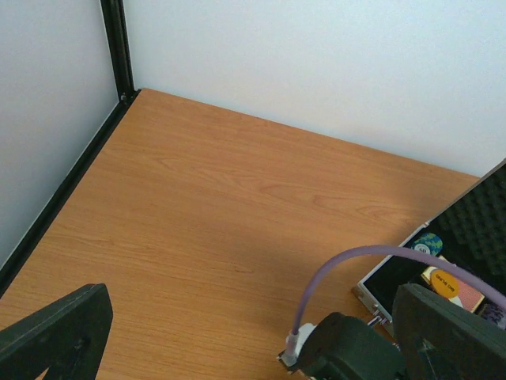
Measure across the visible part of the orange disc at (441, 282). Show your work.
Physical size ≈ 5.1 cm
Edges: (430, 276), (458, 292)
Size in pixels = √((458 - 430)² + (292 - 276)²) = 32 px
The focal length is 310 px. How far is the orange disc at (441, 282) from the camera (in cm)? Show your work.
Distance from the camera = focal length · physical size / size in pixels = 310 · 5.1 / 32 = 49.4 cm
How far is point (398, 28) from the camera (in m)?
0.537
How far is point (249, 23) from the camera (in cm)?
57.1
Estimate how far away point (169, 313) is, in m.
0.430
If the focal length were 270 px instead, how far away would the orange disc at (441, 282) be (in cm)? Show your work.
Distance from the camera = focal length · physical size / size in pixels = 270 · 5.1 / 32 = 43.0 cm
